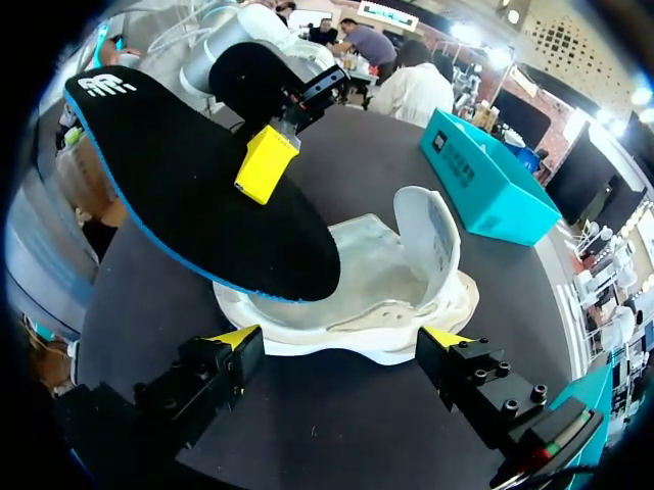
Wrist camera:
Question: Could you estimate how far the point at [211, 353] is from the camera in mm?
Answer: ~62 mm.

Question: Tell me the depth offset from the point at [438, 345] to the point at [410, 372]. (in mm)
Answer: ~125 mm.

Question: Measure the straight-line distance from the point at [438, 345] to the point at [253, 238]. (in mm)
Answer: ~100 mm.

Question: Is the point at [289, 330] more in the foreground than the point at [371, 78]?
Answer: Yep.

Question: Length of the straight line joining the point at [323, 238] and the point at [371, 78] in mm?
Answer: ~2492 mm.

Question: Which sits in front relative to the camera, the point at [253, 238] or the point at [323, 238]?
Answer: The point at [253, 238].

